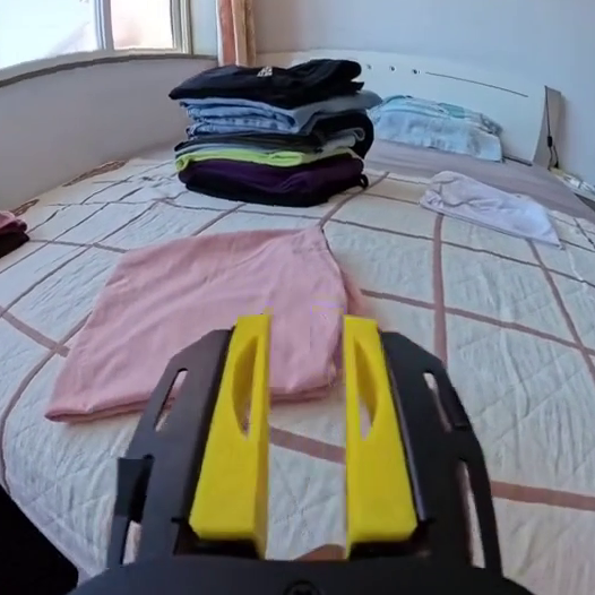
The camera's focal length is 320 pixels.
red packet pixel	can't see any red packet
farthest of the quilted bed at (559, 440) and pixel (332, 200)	pixel (332, 200)
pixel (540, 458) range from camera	0.174 metres
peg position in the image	no peg in this image
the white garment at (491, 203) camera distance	0.669 metres
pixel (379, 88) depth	1.824 metres
